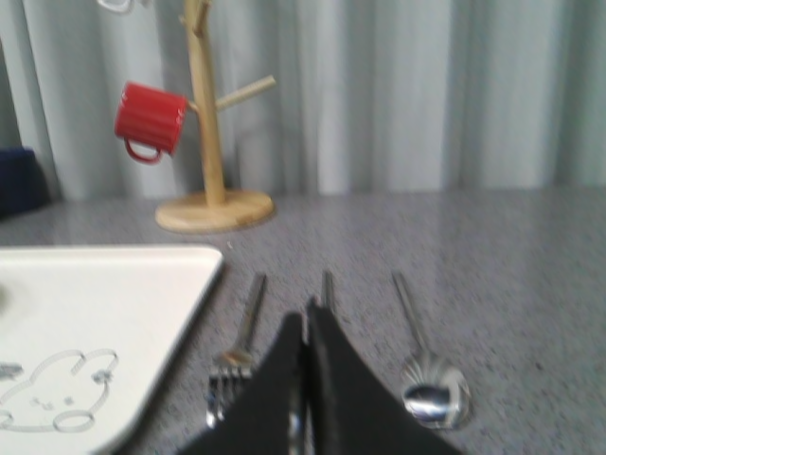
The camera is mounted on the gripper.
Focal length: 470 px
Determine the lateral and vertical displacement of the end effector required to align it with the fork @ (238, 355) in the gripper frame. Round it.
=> left 4 cm, down 10 cm
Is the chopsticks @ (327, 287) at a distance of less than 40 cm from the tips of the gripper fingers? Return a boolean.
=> true
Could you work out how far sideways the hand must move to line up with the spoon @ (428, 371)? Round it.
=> right 7 cm
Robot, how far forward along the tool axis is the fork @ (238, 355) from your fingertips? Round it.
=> 13 cm
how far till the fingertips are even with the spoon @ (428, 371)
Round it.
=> 13 cm
